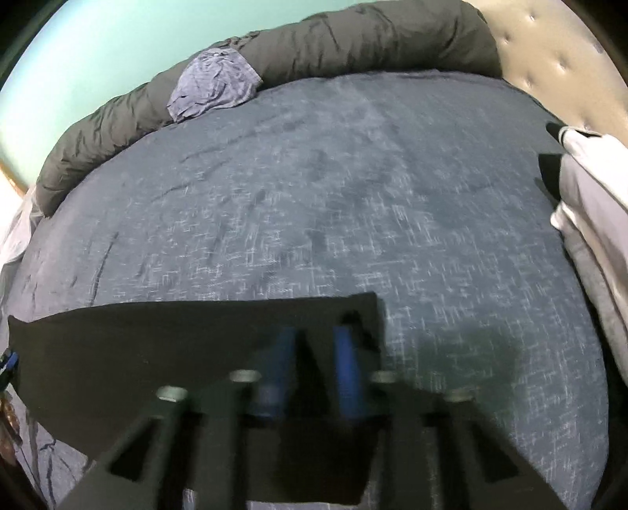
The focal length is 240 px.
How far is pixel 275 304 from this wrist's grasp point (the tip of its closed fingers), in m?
0.042

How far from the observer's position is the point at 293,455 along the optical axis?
4.32 inches

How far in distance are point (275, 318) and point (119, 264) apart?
0.263 metres

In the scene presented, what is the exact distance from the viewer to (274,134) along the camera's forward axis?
32.7cm

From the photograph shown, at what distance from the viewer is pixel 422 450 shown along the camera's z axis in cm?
4.5

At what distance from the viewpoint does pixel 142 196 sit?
32.7cm

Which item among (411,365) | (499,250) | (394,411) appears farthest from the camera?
(499,250)

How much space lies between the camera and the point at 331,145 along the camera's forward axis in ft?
0.922

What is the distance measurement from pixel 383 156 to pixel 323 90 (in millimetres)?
286

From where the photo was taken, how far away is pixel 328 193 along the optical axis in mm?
233

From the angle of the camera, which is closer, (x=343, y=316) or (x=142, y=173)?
(x=343, y=316)

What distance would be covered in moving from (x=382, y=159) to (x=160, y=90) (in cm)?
69.3

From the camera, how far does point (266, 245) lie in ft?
0.697

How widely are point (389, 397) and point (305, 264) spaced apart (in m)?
0.137

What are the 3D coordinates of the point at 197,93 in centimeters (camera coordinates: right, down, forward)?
(-29.7, -45.1, 44.2)

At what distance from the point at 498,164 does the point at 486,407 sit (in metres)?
0.269

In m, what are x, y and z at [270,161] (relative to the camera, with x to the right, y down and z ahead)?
(-0.055, -0.138, 0.286)

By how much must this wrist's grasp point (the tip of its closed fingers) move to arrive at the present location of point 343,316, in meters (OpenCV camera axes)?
(0.017, -0.008, 0.012)

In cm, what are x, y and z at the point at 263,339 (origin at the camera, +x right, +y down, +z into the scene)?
(-3.1, 4.4, 14.5)

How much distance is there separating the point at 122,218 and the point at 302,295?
0.358 meters

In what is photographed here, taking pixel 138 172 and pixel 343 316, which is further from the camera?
pixel 138 172

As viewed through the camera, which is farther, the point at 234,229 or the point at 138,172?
the point at 138,172

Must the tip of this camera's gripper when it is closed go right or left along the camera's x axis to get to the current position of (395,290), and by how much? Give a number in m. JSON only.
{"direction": "right", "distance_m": 0.059}

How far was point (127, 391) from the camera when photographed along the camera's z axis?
145 mm

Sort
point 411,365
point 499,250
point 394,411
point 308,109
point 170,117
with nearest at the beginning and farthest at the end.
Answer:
point 394,411 → point 411,365 → point 499,250 → point 308,109 → point 170,117

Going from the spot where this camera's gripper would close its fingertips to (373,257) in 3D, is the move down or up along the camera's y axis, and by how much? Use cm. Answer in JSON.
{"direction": "up", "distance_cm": 4.5}

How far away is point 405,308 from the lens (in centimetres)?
15.8
